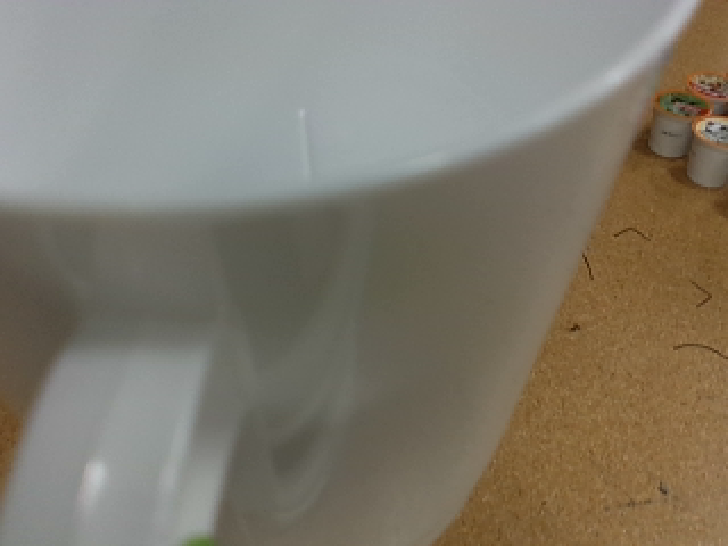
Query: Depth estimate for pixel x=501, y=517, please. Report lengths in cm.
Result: Close to 37.0 cm.
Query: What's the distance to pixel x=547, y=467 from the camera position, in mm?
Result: About 392 mm.
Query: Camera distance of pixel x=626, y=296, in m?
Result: That's 0.491 m.
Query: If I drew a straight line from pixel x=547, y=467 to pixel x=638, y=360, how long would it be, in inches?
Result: About 4.2 in.
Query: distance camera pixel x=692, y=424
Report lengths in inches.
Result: Estimated at 16.4 in.
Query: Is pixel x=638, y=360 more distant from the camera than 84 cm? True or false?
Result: false
